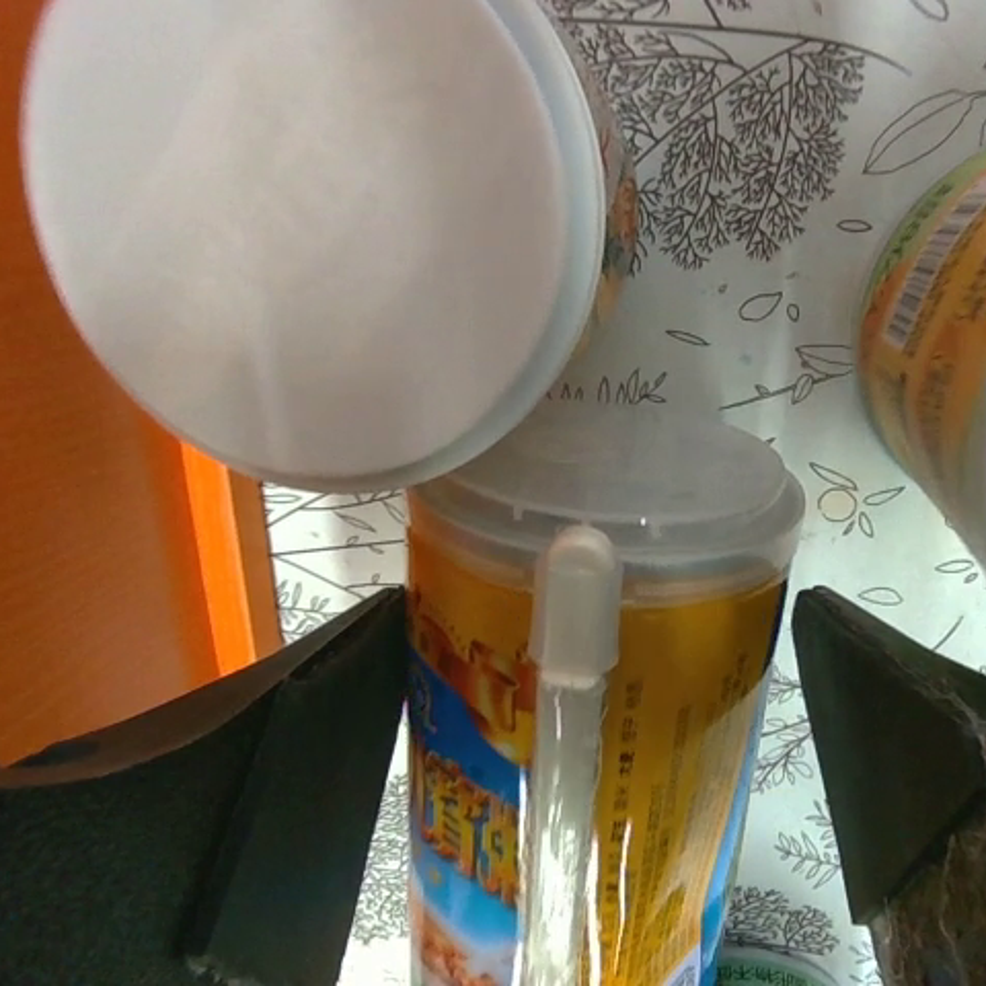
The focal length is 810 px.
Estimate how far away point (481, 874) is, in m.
0.125
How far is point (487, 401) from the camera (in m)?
0.091
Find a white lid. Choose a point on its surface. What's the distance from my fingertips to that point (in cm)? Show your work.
Where the fingertips would meet: at (605, 603), depth ≈ 14.9 cm
White lid: at (321, 214), depth ≈ 8.5 cm
Forward = object depth − fingertip depth = 8.5 − 14.9 = -6.4 cm
Right of the fingertips ≈ -3.0 cm
Down from the fingertips ≈ -4.9 cm
Straight-line distance = √(forward² + right² + down²) = √((-6.4)² + (-3.0)² + (-4.9)²) = 8.6 cm
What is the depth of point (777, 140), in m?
0.145
